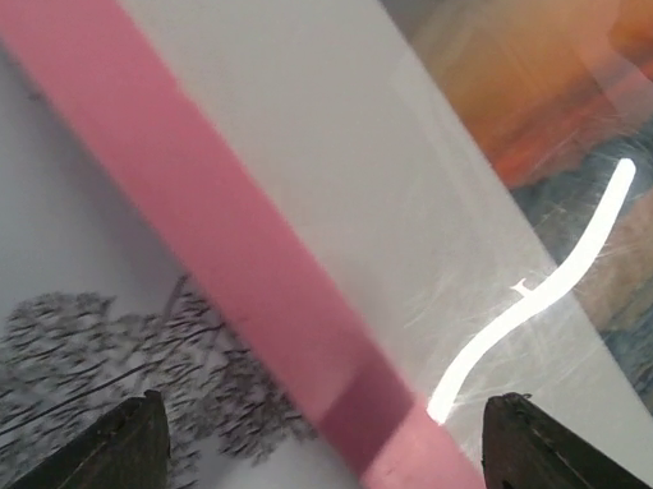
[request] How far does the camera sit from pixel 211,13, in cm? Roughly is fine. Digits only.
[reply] 12
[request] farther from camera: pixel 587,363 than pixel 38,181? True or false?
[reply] true
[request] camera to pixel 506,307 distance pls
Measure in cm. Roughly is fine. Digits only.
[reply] 14
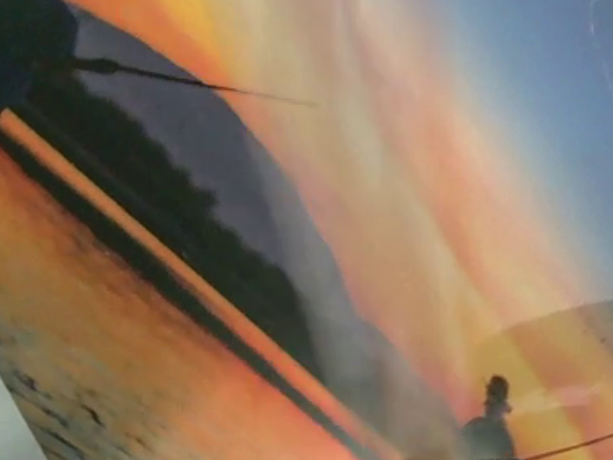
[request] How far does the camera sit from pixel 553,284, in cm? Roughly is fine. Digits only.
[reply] 17
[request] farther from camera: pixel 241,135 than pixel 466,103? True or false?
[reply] false
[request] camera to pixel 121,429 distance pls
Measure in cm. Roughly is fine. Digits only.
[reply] 11
